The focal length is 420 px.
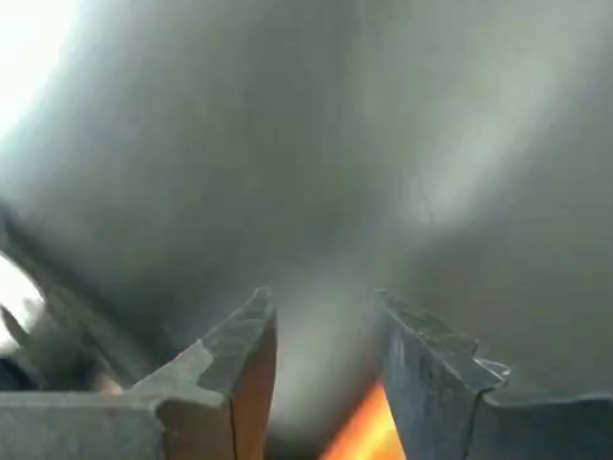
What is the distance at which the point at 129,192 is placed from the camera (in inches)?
9.94

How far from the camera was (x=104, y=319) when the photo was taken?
271 mm

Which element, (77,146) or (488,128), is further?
(77,146)

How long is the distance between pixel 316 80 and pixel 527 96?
0.105 meters

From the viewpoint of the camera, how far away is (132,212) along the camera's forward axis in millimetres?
254

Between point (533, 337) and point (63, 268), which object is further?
point (63, 268)

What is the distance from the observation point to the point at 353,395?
248 mm

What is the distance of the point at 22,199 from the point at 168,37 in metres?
0.147

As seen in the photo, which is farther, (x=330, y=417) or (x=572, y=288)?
(x=330, y=417)

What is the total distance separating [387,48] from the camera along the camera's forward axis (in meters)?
0.213

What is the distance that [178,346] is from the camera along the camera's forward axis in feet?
0.869

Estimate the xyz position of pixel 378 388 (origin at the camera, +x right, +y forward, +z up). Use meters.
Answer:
(0.042, 0.246, -0.094)

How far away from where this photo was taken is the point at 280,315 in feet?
0.815

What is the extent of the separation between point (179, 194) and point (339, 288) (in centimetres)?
11.1

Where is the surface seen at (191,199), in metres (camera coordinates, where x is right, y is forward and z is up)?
(-0.069, 0.246, 0.018)

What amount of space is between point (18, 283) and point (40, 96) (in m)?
0.122

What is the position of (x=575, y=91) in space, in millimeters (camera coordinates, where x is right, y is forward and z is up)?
(128, 202, 66)

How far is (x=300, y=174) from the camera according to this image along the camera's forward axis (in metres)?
0.232

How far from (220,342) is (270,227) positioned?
170mm

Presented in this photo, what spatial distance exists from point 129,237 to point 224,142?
0.088 m

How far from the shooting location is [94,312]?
0.271m
